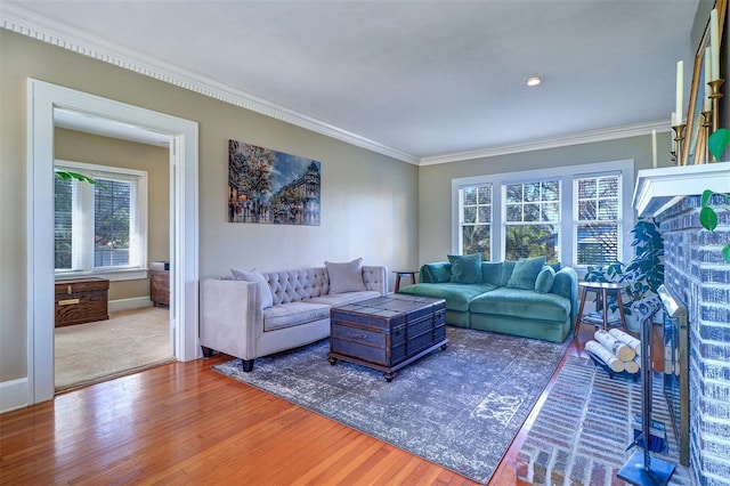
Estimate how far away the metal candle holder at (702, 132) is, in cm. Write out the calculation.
Opposite edges: (706, 109), (700, 163)
Actual span ≈ 22.6 cm
Apparent span = √((706 − 700)² + (163 − 109)²) = 54 px
Focal length ≈ 350 px
Depth = focal length × actual span ÷ apparent span = 350 × 22.6 ÷ 54 = 146.5 cm
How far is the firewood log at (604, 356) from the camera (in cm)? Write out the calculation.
Opposite edges: (586, 342), (623, 371)
Actual span ≈ 36.6 cm
Apparent span = √((623 − 586)² + (371 − 342)²) = 47 px
Depth = focal length × actual span ÷ apparent span = 350 × 36.6 ÷ 47 = 272.6 cm
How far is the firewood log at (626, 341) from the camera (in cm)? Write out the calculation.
Opposite edges: (608, 330), (640, 353)
Actual span ≈ 31.3 cm
Apparent span = √((640 − 608)² + (353 − 330)²) = 39 px
Depth = focal length × actual span ÷ apparent span = 350 × 31.3 ÷ 39 = 280.9 cm
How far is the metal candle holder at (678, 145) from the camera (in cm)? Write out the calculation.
Opposite edges: (678, 124), (677, 166)
Actual span ≈ 22.0 cm
Apparent span = √((678 − 677)² + (166 − 124)²) = 42 px
Depth = focal length × actual span ÷ apparent span = 350 × 22.0 ÷ 42 = 183.3 cm
